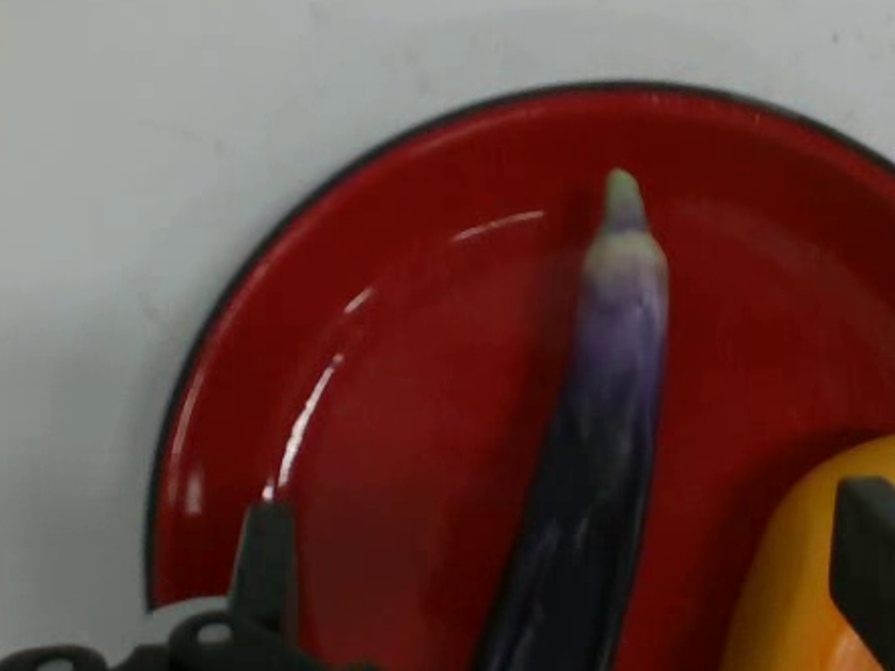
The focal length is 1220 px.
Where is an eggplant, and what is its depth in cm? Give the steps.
Pixel: (549, 641)
Edge pixels: (542, 448), (649, 478)
Span in the image = √((649 - 542)² + (478 - 448)²) = 111 px
True span ≈ 2.8 cm
Distance from the camera = focal length · true span / span in the image = 1220 · 2.8 / 111 = 30.8 cm
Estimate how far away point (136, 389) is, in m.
0.365
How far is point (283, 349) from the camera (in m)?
0.340
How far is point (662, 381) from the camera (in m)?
0.317
